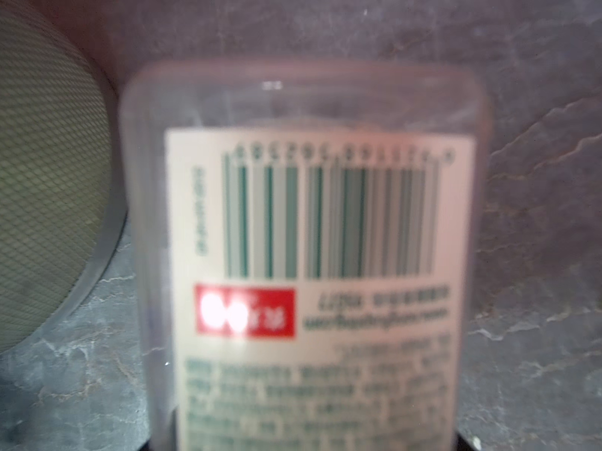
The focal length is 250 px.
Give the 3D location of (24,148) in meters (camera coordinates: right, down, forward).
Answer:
(-0.117, -0.031, 0.106)

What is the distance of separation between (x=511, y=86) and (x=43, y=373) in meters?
0.330

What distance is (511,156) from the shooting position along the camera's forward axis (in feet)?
0.474

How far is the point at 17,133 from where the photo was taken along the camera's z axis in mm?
104

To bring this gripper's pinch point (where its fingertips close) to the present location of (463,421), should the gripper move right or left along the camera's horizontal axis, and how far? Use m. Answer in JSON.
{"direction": "right", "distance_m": 0.089}

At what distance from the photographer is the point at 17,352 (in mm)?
166

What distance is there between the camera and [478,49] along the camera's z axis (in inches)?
5.84

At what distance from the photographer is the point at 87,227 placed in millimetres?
140

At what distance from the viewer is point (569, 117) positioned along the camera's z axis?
14.2cm

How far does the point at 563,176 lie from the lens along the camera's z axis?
0.141m

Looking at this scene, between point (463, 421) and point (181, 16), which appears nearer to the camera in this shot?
point (463, 421)

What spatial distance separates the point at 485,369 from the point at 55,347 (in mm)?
259

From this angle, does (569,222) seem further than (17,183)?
Yes

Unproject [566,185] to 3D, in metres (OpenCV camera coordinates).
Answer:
(0.149, -0.021, 0.141)

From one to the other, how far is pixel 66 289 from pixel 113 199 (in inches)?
2.11

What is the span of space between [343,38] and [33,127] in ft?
0.544

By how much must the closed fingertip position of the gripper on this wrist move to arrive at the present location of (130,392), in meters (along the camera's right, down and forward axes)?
(-0.103, 0.048, 0.062)

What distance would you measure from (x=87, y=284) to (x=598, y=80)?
320mm

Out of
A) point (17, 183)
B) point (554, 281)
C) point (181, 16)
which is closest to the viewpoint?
point (17, 183)

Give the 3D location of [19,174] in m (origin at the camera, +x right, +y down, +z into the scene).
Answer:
(-0.118, -0.020, 0.106)

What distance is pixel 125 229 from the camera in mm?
163

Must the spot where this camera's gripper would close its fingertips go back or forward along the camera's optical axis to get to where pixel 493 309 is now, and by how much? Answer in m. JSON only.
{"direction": "forward", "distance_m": 0.046}

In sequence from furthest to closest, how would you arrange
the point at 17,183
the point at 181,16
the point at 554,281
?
the point at 181,16 → the point at 554,281 → the point at 17,183

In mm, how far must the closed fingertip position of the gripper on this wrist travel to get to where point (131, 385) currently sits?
128

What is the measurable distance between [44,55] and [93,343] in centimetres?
15.2

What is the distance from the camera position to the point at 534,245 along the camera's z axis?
0.463 ft
